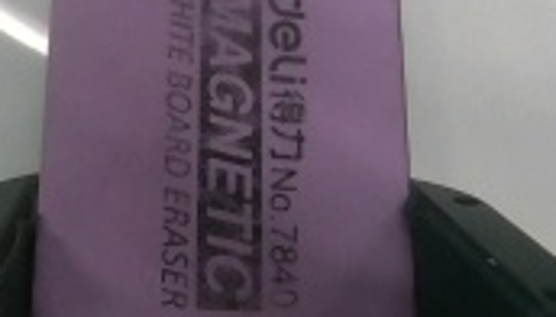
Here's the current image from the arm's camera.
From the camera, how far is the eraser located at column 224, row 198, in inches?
Depth: 3.2in.

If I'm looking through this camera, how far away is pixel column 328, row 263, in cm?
About 8.3cm from the camera.

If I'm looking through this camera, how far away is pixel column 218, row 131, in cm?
Its depth is about 8.4cm.

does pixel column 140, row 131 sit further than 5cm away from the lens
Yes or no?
yes

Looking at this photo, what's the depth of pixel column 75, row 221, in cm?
Depth: 7.8cm.

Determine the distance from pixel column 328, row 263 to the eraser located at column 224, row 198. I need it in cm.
Around 1.4cm, point to point.

